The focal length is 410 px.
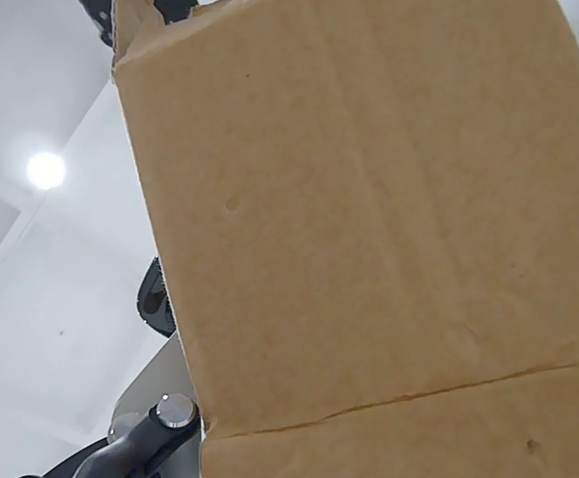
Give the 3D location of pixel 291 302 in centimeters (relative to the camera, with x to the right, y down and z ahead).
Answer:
(-0.2, 2.0, 12.0)

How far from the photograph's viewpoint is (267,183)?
13.0cm

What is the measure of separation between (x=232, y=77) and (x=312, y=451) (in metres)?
0.119

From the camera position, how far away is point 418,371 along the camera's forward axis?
11.0cm

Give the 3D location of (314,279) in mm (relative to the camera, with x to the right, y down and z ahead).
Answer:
(4, 13, 121)

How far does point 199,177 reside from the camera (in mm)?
133

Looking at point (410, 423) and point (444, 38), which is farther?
point (444, 38)

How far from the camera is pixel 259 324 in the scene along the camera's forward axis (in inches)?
4.70

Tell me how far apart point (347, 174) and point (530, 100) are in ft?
0.178

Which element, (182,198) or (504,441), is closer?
(504,441)

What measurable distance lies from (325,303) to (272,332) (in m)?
0.018

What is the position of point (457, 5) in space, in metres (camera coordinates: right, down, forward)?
(0.048, -0.068, 0.135)

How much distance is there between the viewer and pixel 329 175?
0.418 feet

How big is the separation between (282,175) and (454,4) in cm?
7.3

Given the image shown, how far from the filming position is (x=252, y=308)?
0.398 ft

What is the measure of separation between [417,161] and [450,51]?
35 mm

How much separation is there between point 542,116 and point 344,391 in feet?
0.309

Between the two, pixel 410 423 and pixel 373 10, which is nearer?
pixel 410 423

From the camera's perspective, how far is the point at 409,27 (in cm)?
13.5

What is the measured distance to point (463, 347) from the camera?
4.45 inches

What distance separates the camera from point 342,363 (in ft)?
0.371
